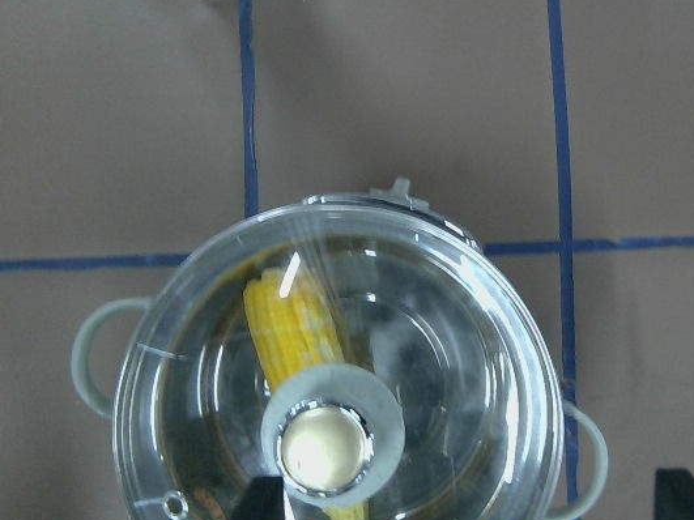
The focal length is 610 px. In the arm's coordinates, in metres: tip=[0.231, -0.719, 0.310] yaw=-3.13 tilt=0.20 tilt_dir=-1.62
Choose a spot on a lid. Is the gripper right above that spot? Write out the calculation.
Lid: pixel (337, 348)
Spot straight below the gripper: (436, 381)
Offset right in the image ≈ -0.064 m
Offset up in the image ≈ 0.027 m
Image right, in the arm's axes = (cos(yaw), sin(yaw)) = (cos(-3.13), sin(-3.13)) = (-1.000, -0.012)
Image up, in the arm's axes = (-sin(yaw), cos(yaw)) = (0.012, -1.000)
Move = offset right × image right + offset up × image up = -0.064 × (-1.000, -0.012) + 0.027 × (0.012, -1.000) = (0.064, -0.026) m
Goal = tip + move = (0.231, -0.719) + (0.064, -0.026) = (0.295, -0.745) m
Distance to move = √(0.064² + (-0.026)²) = 0.069 m
Lined up (within 0.02 m)? 0.069 ≥ 0.02, so no
